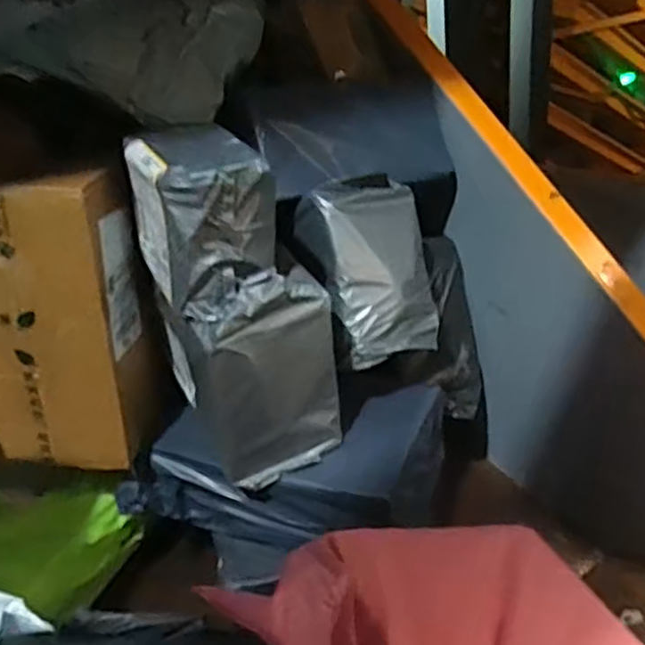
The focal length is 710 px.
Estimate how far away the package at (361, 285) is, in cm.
70.5
